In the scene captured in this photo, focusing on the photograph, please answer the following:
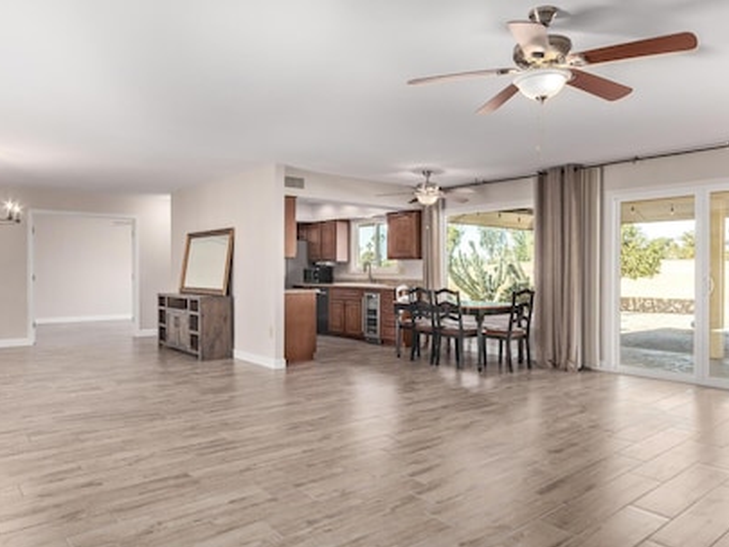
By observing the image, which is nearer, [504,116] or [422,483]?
[422,483]

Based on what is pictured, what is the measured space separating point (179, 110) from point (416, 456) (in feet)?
10.2

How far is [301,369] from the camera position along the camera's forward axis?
650 cm

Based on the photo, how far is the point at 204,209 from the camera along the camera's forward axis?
8199 mm

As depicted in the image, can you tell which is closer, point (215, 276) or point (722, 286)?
point (722, 286)

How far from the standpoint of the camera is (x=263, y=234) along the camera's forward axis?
6.70 metres

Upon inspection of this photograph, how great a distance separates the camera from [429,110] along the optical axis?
4298 mm

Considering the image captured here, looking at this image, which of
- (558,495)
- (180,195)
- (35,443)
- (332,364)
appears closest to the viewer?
(558,495)

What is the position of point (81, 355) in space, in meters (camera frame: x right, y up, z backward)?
(-3.83, -1.11, -7.53)

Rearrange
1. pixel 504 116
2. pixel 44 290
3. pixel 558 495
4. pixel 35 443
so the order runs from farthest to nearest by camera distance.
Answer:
pixel 44 290 → pixel 504 116 → pixel 35 443 → pixel 558 495

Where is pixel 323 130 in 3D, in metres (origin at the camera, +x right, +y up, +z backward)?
(-0.37, 1.28, -4.94)

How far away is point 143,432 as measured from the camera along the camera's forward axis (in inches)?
157

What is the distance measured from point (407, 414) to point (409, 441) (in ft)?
2.30

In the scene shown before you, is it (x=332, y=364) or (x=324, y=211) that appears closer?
(x=332, y=364)

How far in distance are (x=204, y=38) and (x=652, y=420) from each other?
4.18 meters

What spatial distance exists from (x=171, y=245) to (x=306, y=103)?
5937 mm

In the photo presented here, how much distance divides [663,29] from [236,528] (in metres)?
3.24

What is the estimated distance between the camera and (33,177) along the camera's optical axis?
7.51 meters

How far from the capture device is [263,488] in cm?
299

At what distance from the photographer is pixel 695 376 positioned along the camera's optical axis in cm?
577

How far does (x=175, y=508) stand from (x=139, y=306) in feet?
25.0

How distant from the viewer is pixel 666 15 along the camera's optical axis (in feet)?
8.76

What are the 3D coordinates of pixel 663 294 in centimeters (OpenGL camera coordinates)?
(330, -23, -608)
